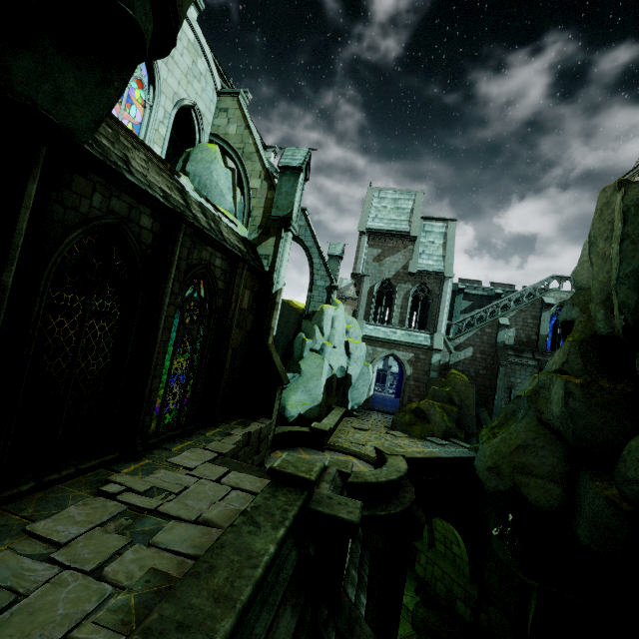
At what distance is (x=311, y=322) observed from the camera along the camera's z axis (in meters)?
23.4

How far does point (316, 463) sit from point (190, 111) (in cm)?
1473

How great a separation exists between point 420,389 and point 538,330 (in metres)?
11.1

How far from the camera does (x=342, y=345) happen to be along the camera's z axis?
24.4 metres

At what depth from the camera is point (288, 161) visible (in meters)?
13.6

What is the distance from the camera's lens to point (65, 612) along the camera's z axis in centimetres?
339

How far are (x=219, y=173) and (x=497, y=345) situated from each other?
2518cm

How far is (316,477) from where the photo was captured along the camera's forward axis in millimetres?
5816

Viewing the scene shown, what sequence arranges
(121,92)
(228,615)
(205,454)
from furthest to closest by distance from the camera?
(205,454) > (121,92) > (228,615)

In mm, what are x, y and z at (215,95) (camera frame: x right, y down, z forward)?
(-4771, -10249, 14609)

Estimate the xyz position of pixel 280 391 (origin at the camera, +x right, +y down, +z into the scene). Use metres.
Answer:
(-1.62, 2.98, 13.14)

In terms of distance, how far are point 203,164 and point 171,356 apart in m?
9.10

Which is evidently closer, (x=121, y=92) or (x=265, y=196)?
(x=121, y=92)

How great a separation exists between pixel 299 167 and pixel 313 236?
1215cm

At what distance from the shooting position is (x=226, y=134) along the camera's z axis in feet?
47.5

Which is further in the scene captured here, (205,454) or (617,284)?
(617,284)

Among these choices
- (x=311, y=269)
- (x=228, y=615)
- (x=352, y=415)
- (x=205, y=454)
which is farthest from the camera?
(x=311, y=269)

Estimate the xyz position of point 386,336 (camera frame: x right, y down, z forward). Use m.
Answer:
(5.90, 1.53, 27.97)

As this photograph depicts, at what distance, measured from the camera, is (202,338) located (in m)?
9.78

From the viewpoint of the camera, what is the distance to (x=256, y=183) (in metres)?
13.9

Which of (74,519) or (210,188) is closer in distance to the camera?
(74,519)

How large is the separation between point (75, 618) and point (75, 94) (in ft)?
18.6

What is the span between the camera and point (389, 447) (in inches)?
556
